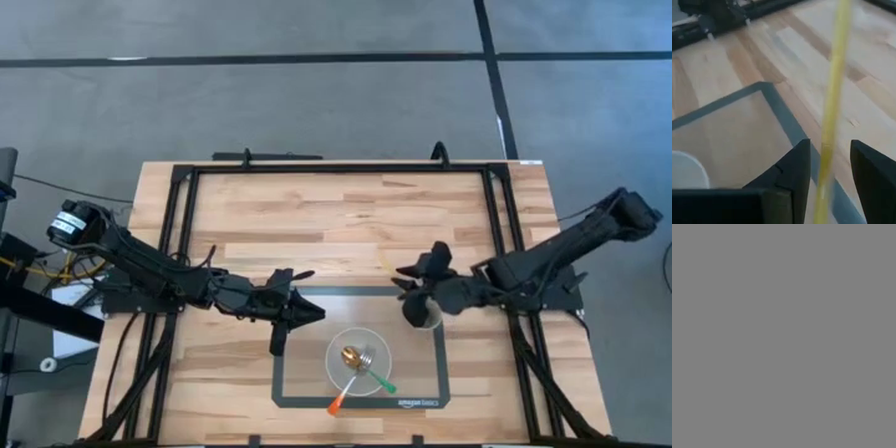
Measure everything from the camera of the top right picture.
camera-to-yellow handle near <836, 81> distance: 36.8 centimeters
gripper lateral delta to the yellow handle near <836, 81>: 3.3 centimeters right
